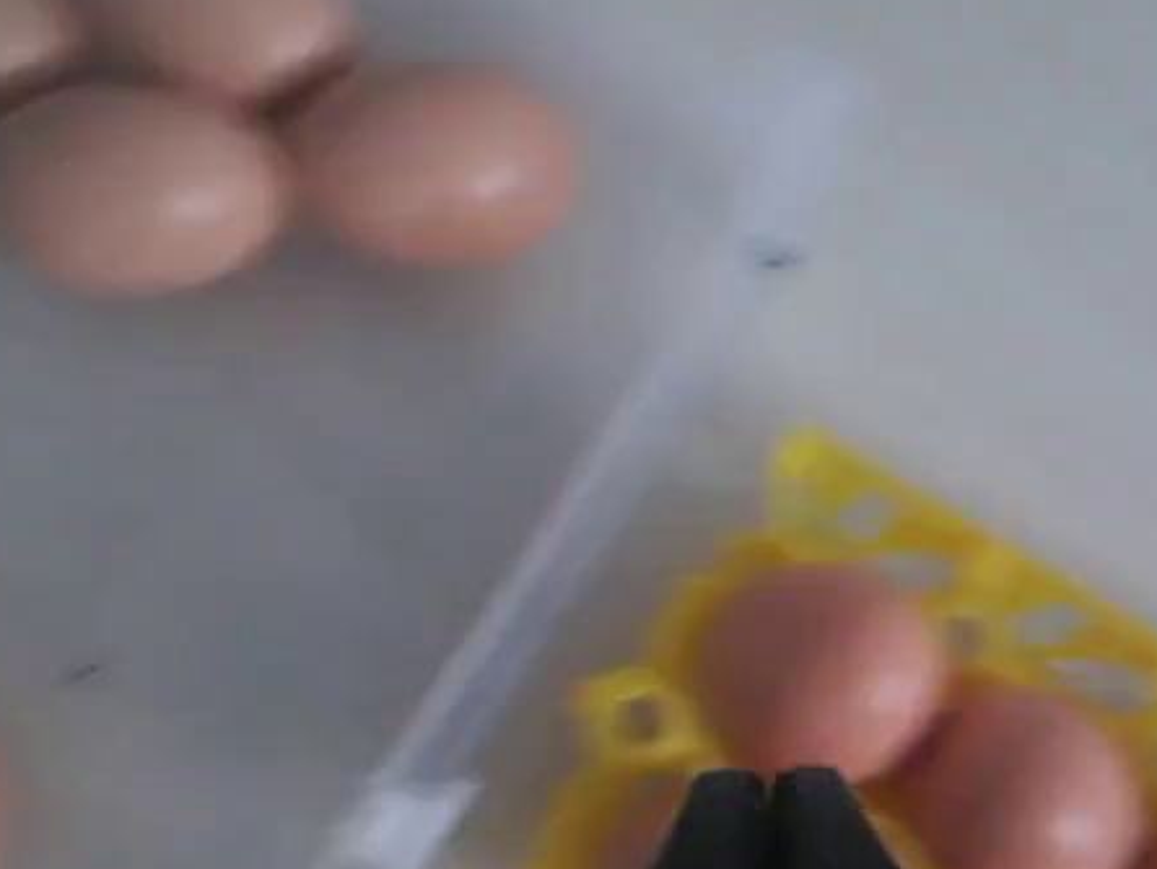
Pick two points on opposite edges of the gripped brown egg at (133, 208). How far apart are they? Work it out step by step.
Physical size ≈ 4.0 cm
Endpoints: (133, 86), (133, 294)
Apparent size = 294 - 86 = 208 px
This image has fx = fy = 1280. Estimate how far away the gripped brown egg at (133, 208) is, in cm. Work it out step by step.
Distance from the camera = focal length × physical size / apparent size = 1280 × 4.0 / 208 = 24.6 cm
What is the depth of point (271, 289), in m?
0.288
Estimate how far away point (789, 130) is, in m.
0.325
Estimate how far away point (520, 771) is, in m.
0.278
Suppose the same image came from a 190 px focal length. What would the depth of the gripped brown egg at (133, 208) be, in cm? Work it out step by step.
Distance from the camera = focal length × physical size / apparent size = 190 × 4.0 / 208 = 3.7 cm
